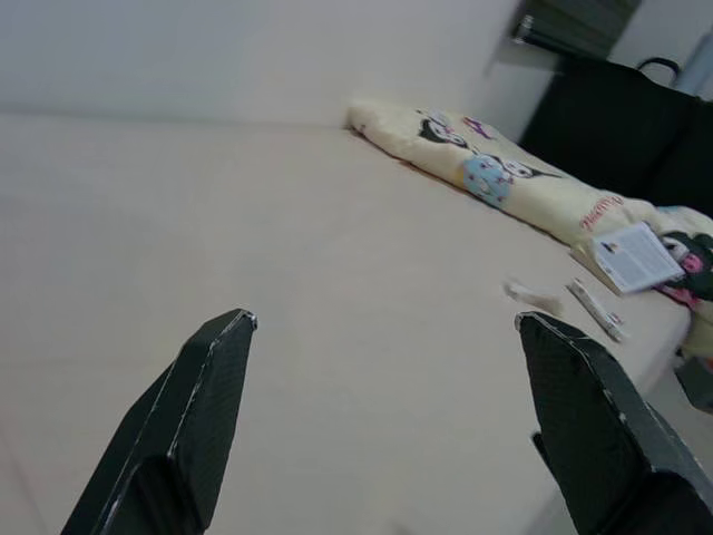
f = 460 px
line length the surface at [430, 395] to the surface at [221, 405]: 0.438m
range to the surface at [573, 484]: 0.084m
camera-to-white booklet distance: 0.976m
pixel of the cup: not found
